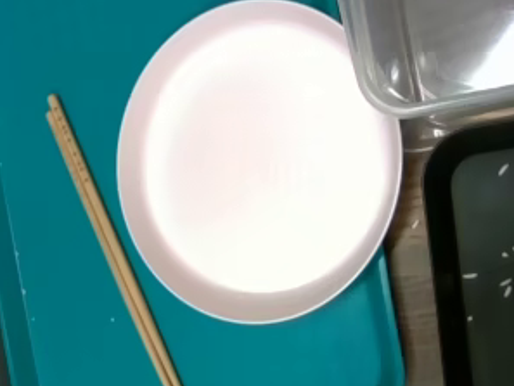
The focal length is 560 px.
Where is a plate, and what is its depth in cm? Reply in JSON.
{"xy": [262, 151], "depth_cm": 34.7}
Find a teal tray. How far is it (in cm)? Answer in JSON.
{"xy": [66, 9], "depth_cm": 41.0}
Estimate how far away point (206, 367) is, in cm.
37.9
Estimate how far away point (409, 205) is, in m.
0.31
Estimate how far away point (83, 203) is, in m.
0.41
